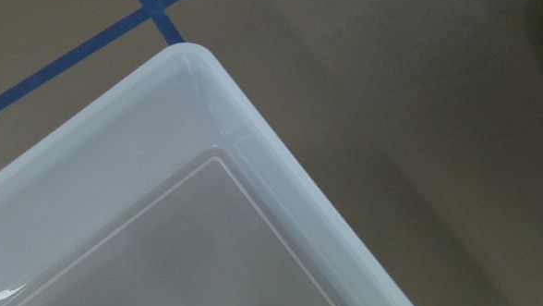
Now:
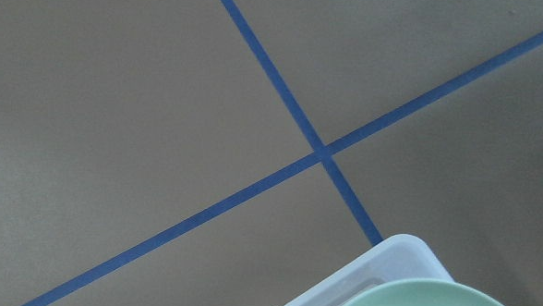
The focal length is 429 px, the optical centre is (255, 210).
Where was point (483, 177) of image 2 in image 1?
[342, 20]
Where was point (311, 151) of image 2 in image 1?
[140, 5]
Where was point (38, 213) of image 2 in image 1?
out of view
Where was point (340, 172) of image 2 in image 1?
[175, 28]
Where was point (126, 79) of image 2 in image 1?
out of view
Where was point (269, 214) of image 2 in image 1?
[90, 87]
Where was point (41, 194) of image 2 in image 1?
out of view
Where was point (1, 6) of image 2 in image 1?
out of view
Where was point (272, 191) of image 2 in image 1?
[94, 58]
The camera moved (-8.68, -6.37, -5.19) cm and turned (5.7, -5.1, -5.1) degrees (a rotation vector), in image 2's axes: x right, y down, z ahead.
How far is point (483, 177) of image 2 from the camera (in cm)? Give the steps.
In image 1: (342, 20)
Lens distortion: small
Without the rotation = (342, 20) rotated by (-5.7, 5.1, 5.1) degrees = (393, 75)
Disparity in y = 75 - 177 = -102 px
Pixels from centre = 75 - 210 = -135 px
Depth = (focal length * move down - pixels from centre * move ahead) / disparity = (429 * (-6.37) - (-135) * (-5.19)) / (-102) = (-2732.73 - 700.65) / (-102) = -3433.38 / (-102) = 33.7 cm
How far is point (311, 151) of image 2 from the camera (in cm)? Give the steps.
In image 1: (140, 5)
Lens distortion: small
Without the rotation = (140, 5) rotated by (-5.7, 5.1, 5.1) degrees = (200, 51)
Disparity in x = 200 - 311 = -111 px
Pixels from centre = 200 - 255 = -55 px
Depth = (focal length * move right - pixels from centre * move ahead) / disparity = (429 * (-8.68) - (-55) * (-5.19)) / (-111) = (-3723.72 - 285.45) / (-111) = -4009.17 / (-111) = 36.1 cm
